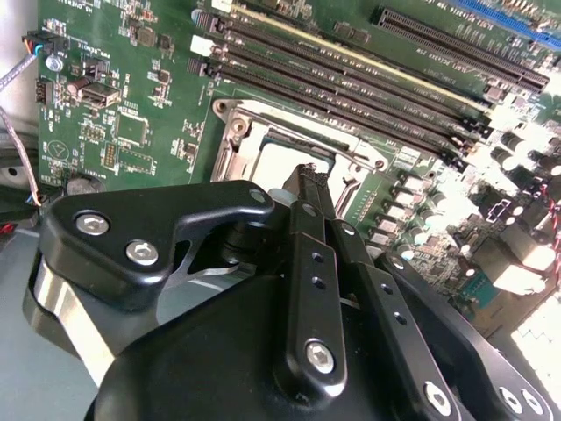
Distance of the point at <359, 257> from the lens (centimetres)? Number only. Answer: 11.0
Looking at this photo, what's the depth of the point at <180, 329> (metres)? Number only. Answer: 0.065
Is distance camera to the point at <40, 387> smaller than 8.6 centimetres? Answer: no
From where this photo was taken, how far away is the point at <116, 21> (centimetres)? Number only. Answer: 16.7
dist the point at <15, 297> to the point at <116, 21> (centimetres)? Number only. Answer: 15.6
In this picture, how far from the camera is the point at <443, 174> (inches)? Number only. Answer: 8.0
